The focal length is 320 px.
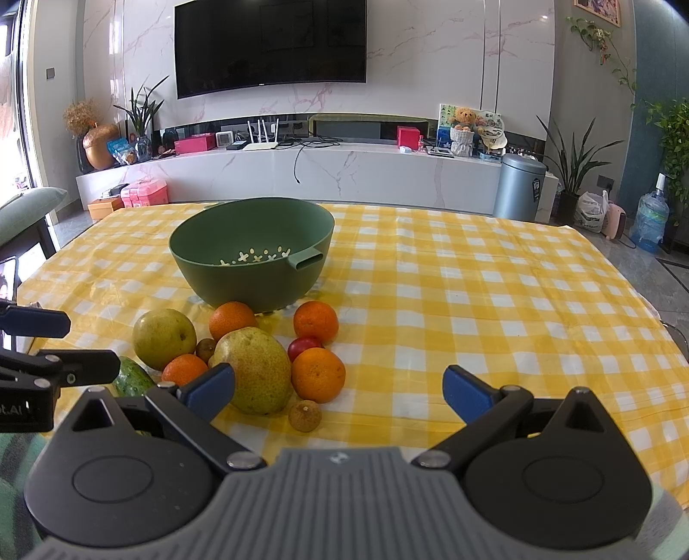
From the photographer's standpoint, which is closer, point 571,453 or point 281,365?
point 571,453

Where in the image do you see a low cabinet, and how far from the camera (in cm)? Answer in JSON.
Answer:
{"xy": [302, 168], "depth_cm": 170.3}

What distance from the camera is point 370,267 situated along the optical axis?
17.19 inches

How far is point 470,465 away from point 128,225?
750mm

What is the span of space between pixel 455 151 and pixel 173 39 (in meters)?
1.988

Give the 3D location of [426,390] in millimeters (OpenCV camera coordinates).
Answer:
(76, 88, 268)

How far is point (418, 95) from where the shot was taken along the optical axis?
160.8 cm

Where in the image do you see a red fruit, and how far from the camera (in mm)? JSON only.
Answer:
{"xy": [304, 346], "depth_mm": 284}

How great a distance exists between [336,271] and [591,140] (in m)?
2.227

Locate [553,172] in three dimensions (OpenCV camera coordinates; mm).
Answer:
(1410, -778, 1686)

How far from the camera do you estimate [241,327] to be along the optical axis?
0.956 ft

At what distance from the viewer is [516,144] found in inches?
65.69

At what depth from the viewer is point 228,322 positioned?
0.948ft

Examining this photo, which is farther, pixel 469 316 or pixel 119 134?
pixel 119 134

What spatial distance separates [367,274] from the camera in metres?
0.422

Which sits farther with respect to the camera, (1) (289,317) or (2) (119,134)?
(2) (119,134)

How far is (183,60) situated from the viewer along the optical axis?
4.845 feet

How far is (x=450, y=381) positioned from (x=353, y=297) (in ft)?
0.849

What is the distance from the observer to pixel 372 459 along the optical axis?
56mm
